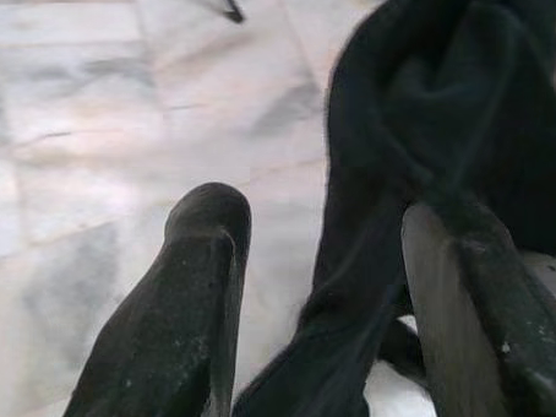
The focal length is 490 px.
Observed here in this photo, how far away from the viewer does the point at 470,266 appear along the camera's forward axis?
6.9 cm

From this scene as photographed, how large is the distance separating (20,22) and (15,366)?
2.219ft

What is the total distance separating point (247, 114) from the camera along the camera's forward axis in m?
0.968

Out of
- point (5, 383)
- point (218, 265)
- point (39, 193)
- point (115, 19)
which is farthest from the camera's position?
point (115, 19)

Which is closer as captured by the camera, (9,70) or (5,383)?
(5,383)

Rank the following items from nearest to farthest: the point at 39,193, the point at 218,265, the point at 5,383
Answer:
1. the point at 218,265
2. the point at 5,383
3. the point at 39,193

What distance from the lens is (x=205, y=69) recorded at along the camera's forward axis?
0.999 meters

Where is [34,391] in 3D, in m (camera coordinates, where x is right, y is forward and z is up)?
(-0.351, 0.724, -0.265)

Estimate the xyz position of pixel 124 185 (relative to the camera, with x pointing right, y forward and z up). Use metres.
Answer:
(-0.271, 0.873, 0.040)

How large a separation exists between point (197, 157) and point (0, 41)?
0.470 metres

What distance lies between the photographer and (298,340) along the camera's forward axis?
206 mm

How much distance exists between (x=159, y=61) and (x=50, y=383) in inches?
24.34

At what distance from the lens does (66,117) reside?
3.003 ft

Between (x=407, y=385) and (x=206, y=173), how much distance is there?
0.494 metres

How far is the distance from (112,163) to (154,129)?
0.103 meters

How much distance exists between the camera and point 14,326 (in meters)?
0.756

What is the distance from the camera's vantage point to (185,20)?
1048mm

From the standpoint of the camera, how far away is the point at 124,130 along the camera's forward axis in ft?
3.012

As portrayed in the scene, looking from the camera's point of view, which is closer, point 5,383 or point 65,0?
point 5,383

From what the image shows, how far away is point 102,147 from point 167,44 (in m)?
0.273

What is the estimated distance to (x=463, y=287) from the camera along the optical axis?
6.9 centimetres

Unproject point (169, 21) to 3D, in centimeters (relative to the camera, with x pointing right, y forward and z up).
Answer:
(-23.2, 104.1, 40.0)

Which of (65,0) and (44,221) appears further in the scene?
(65,0)
